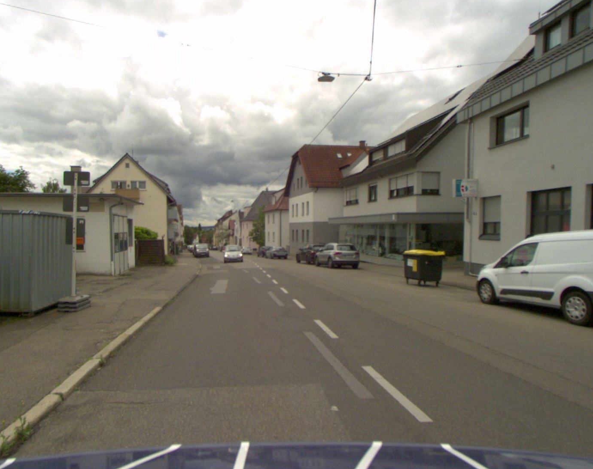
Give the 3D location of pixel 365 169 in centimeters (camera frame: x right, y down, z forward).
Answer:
(524, -517, 3291)

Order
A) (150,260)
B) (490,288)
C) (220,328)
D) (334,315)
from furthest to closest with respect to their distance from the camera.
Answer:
(150,260)
(490,288)
(334,315)
(220,328)

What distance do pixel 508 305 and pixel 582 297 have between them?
2085mm

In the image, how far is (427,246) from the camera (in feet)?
92.0

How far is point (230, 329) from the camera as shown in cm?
752

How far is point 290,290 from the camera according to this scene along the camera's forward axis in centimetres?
1421

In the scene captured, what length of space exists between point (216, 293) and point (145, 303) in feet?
10.2

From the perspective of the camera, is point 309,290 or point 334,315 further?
point 309,290

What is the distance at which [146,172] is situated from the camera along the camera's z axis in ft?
165

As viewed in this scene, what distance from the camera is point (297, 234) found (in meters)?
50.1

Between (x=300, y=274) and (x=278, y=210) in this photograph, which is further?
(x=278, y=210)

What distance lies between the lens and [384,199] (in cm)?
2920

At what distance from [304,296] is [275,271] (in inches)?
461

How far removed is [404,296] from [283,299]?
3881 mm

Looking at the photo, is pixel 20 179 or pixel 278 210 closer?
pixel 20 179

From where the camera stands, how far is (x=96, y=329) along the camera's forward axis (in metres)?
7.06

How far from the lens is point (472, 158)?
18.7 m

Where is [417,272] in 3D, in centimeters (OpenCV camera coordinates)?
(428, 144, 1507)

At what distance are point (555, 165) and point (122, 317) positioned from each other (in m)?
14.2

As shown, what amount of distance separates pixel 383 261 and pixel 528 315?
58.7 ft

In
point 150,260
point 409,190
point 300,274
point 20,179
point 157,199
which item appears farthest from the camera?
point 157,199

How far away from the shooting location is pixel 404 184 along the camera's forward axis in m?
26.8

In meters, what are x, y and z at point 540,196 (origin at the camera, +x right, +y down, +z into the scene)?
(8.38, -1.29, 15.06)
